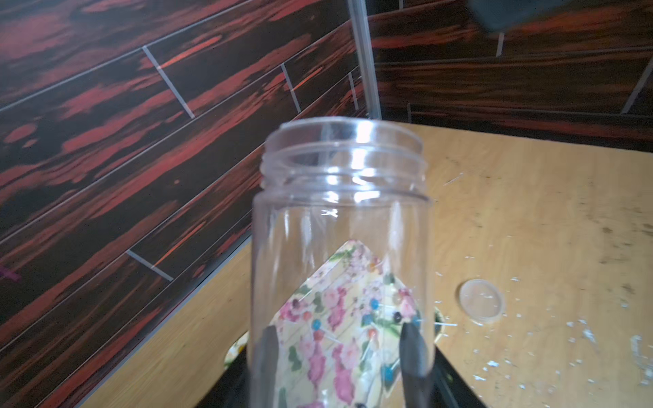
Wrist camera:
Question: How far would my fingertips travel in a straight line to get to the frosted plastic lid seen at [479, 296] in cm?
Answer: 32.7 centimetres.

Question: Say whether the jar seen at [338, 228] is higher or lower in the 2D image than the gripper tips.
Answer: Higher.

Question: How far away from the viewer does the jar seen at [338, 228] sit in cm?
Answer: 6.0 centimetres.

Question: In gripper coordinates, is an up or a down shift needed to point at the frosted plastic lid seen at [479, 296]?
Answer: Down.

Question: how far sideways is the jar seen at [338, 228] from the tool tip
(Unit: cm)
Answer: Right: 0.1 centimetres.

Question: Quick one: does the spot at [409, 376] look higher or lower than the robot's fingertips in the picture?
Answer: Lower.

